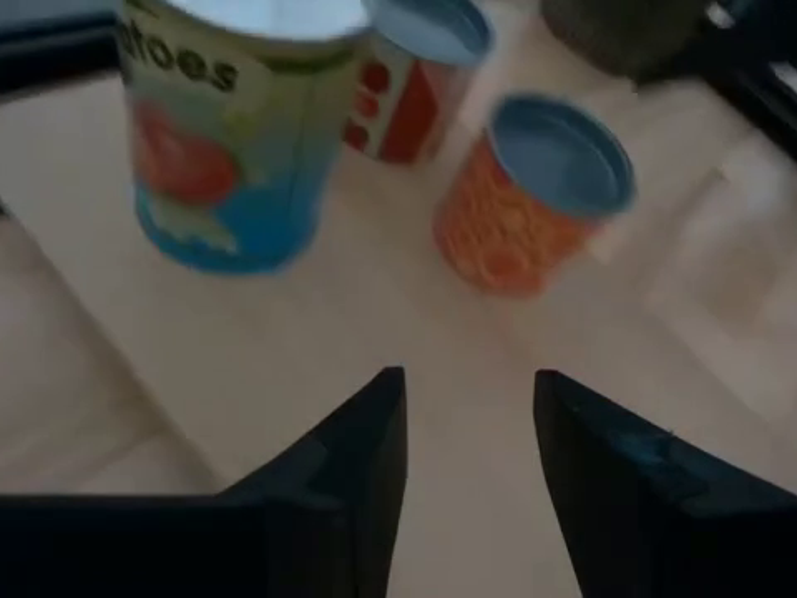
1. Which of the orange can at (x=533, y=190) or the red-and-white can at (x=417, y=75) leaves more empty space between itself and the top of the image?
the orange can
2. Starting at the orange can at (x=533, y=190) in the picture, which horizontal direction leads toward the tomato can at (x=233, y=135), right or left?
left
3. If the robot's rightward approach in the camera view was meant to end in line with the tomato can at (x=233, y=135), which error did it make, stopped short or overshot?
overshot
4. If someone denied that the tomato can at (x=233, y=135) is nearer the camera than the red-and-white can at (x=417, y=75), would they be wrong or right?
wrong
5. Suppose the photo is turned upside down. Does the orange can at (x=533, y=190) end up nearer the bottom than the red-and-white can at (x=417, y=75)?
no
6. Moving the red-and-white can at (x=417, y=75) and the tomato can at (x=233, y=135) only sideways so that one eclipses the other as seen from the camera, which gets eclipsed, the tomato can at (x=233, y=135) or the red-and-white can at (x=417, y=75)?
the red-and-white can
